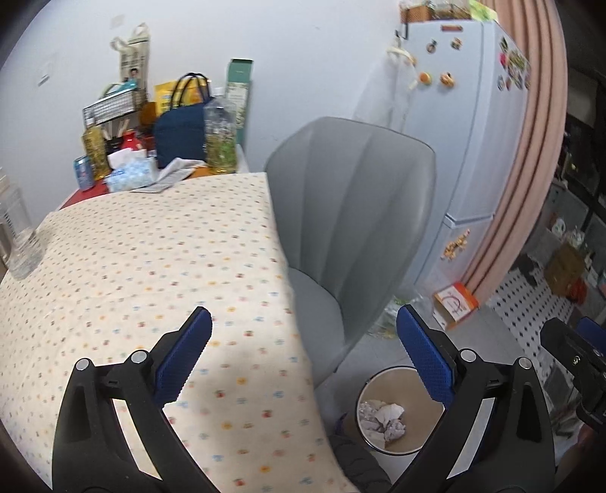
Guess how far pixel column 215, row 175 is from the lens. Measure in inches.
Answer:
20.8 inches.
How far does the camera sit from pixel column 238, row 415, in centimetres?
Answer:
15.5 centimetres.
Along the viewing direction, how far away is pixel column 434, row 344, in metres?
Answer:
0.075 metres.
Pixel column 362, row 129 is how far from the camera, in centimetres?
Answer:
54.9 centimetres.
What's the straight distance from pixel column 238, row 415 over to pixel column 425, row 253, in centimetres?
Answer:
103.7 centimetres.
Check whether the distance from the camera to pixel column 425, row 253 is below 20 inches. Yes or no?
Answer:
No.
